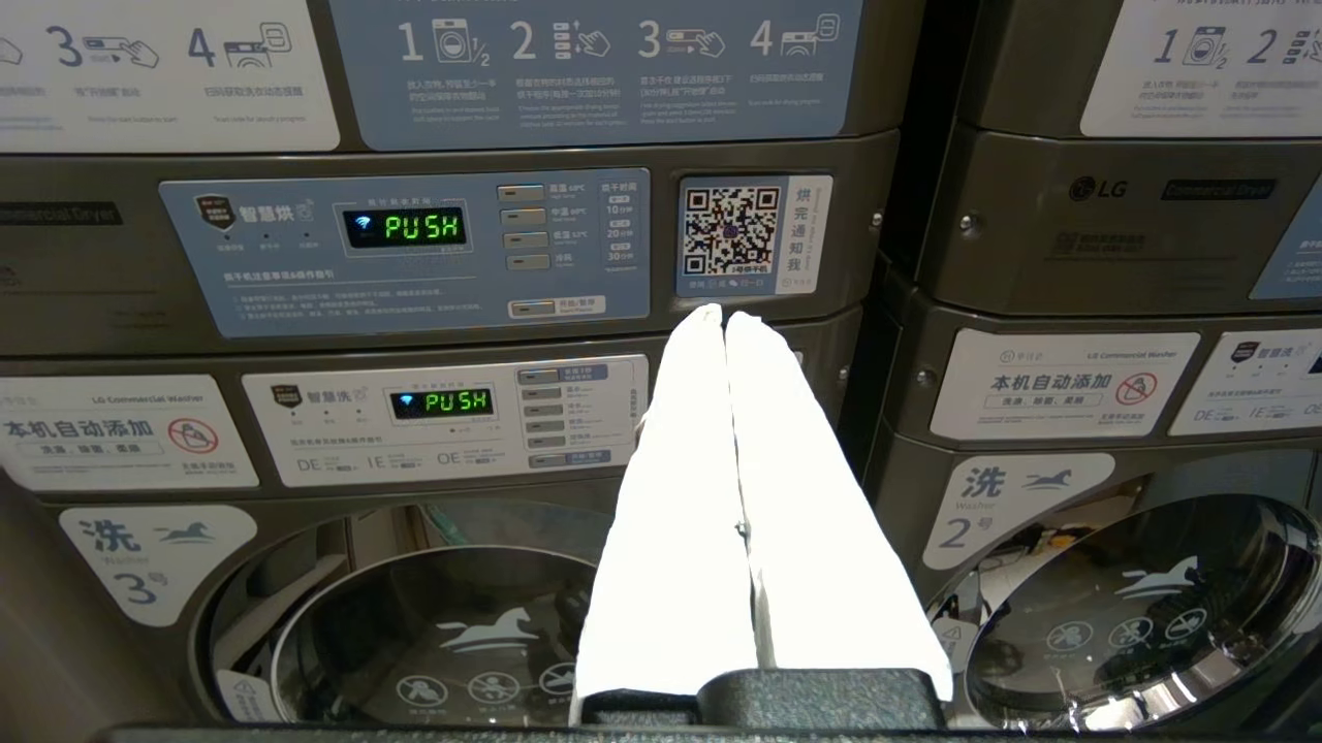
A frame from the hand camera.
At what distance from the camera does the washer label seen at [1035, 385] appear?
54.4 centimetres
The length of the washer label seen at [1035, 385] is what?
19.2 centimetres
